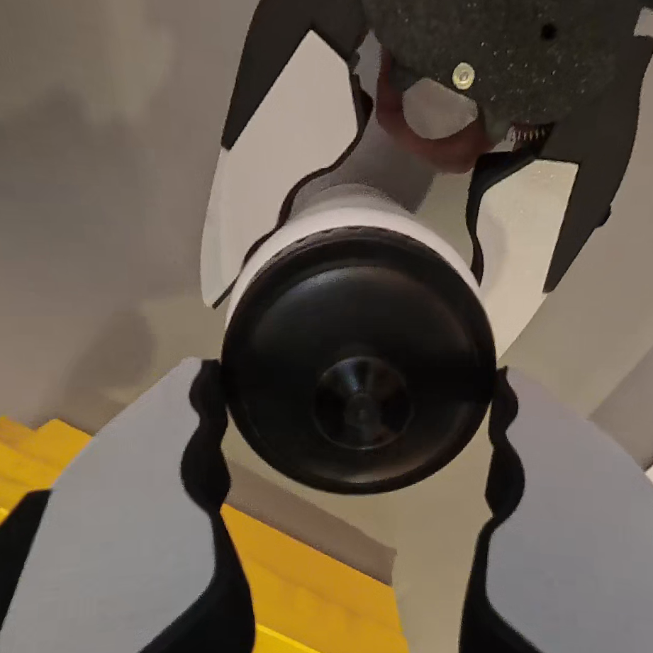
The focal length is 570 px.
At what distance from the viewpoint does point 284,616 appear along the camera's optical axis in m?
0.305

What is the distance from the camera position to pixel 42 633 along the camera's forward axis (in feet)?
0.212

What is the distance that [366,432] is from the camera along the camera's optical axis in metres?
0.128

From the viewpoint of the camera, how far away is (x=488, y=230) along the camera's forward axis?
0.600 ft

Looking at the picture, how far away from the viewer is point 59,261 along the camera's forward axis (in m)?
0.345

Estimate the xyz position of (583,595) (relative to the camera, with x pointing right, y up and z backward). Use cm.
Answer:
(3.3, -3.5, -6.6)

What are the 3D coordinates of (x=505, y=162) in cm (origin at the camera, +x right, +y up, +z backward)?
(5.5, 4.7, -18.1)

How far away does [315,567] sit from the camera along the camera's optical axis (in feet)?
1.207

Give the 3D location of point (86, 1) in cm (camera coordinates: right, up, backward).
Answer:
(-11.2, 14.8, -30.9)

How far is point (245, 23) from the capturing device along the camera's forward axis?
12.08 inches

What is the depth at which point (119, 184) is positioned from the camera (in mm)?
332

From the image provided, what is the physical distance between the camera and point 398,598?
0.402m
